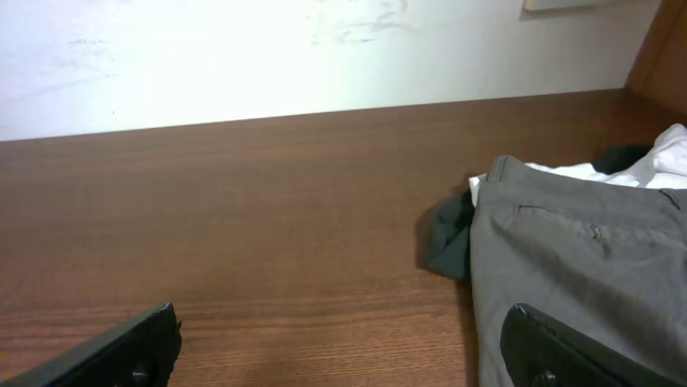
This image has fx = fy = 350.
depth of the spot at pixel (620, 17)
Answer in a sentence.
The spot at pixel (620, 17) is at a depth of 56.5 centimeters.
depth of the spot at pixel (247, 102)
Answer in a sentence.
The spot at pixel (247, 102) is at a depth of 60.3 centimeters.
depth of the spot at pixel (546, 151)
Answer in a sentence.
The spot at pixel (546, 151) is at a depth of 47.2 centimeters.
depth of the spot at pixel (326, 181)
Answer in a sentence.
The spot at pixel (326, 181) is at a depth of 44.3 centimeters.
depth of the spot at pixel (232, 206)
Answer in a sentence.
The spot at pixel (232, 206) is at a depth of 41.2 centimeters.
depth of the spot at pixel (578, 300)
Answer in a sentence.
The spot at pixel (578, 300) is at a depth of 24.3 centimeters.
